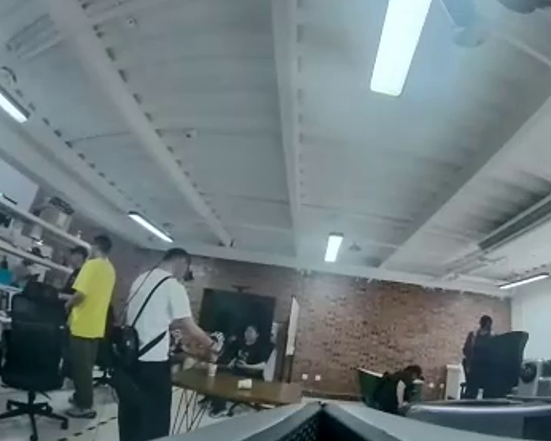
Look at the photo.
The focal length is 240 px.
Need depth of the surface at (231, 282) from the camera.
From where the picture was taken, the surface at (231, 282) is about 4801 millimeters away.
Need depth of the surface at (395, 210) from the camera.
From where the picture was taken, the surface at (395, 210) is about 2990 millimeters away.
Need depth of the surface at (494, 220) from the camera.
From where the picture was taken, the surface at (494, 220) is about 2474 millimeters away.
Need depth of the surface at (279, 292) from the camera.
From where the picture was taken, the surface at (279, 292) is about 4608 millimeters away.
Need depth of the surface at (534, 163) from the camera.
From where the picture was taken, the surface at (534, 163) is about 1548 millimeters away.
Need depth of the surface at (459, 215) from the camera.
From where the picture was taken, the surface at (459, 215) is about 2653 millimeters away.
